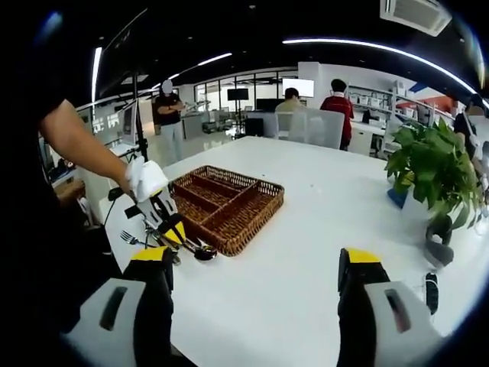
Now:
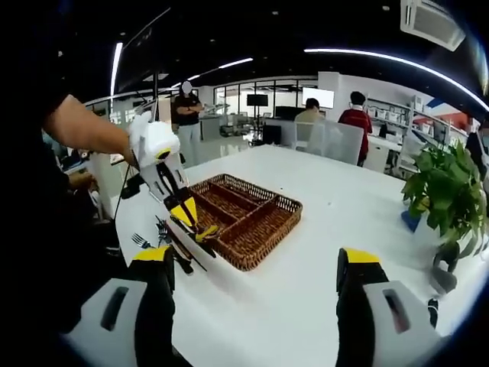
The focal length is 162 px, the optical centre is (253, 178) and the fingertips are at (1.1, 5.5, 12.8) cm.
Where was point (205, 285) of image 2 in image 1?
[192, 271]
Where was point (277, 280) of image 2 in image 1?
[263, 262]
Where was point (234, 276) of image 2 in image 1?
[219, 260]
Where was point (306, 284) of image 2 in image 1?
[292, 265]
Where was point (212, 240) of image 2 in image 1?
[196, 227]
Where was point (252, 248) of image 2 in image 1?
[236, 233]
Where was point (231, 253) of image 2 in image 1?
[214, 238]
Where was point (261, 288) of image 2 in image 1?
[247, 271]
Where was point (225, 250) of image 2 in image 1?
[208, 236]
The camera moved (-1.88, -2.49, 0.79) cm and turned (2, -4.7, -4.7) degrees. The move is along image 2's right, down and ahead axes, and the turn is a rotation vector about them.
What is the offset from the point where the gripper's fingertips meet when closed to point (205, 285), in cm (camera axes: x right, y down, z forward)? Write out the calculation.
Same point in image 1: (192, 271)
Lens distortion: too large to triangulate
Depth ≈ 26.6 cm
Right of the camera ≈ -9.8 cm
Down from the camera ≈ 21.8 cm
From the fingertips = (right, down, depth) − fingertips = (-9.8, 21.8, 26.6) − (1.1, 5.5, 12.8) = (-10.9, 16.3, 13.8) cm
If I closed now, would that point be between the fingertips? no
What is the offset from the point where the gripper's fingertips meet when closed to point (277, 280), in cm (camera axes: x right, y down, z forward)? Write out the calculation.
Same point in image 1: (263, 262)
Lens distortion: too large to triangulate
Depth ≈ 28.5 cm
Right of the camera ≈ 5.0 cm
Down from the camera ≈ 21.1 cm
From the fingertips = (right, down, depth) − fingertips = (5.0, 21.1, 28.5) − (1.1, 5.5, 12.8) = (3.9, 15.6, 15.7) cm
If I closed now, would that point be between the fingertips? no
